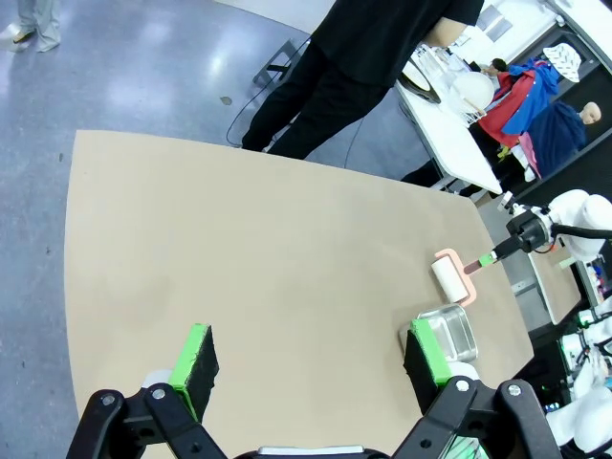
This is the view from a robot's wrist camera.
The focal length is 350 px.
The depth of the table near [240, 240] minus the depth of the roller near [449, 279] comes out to -21 centimeters.
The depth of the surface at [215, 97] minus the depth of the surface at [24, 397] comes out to 115 centimeters.
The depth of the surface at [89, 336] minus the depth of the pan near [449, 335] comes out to -34 centimeters.
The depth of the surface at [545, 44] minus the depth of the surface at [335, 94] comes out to 237 centimeters.
